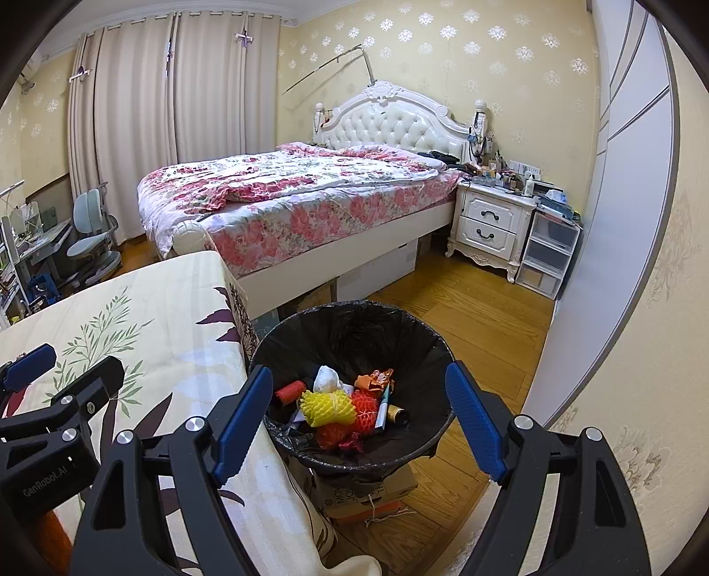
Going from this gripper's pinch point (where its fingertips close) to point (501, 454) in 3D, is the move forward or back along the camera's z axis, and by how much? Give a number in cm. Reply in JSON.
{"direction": "back", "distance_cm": 6.8}

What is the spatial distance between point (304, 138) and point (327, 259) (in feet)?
8.52

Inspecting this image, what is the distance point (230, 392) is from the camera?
0.22m

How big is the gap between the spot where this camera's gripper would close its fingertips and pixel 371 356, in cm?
33.4

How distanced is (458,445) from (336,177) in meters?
1.09

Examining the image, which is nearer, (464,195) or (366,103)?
(464,195)

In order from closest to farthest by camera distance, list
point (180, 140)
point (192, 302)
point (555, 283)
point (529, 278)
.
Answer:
point (192, 302) → point (555, 283) → point (529, 278) → point (180, 140)

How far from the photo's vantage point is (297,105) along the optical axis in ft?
8.80

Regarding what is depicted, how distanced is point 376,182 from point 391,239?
31.4cm

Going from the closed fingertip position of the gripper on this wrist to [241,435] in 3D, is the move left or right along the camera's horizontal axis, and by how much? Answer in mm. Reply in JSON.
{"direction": "left", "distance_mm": 40}

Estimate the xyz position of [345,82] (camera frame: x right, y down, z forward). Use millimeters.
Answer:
(-127, -2259, 2177)

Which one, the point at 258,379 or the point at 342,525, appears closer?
the point at 258,379

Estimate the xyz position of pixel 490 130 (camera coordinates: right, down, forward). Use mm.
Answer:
(1003, -1274, 1594)

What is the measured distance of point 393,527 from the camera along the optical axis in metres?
0.54

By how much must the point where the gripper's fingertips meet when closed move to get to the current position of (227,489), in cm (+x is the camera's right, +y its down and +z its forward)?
(-9.5, 10.0, 1.3)

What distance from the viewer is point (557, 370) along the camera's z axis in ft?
1.99

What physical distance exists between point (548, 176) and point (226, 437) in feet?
7.16

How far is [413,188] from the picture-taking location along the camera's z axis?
1256mm

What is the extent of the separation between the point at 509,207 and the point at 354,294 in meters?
1.09

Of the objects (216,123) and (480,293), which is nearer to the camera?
(480,293)

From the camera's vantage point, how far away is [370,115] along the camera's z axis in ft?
6.94

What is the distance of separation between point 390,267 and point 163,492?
1417 millimetres

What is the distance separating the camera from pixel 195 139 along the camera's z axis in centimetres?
212.6

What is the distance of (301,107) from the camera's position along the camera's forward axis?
8.760 feet

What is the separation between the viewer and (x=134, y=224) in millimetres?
2049

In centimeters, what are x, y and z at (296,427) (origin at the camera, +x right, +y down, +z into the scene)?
(-8.7, 18.4, 34.9)

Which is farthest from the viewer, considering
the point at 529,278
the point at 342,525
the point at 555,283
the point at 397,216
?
the point at 529,278
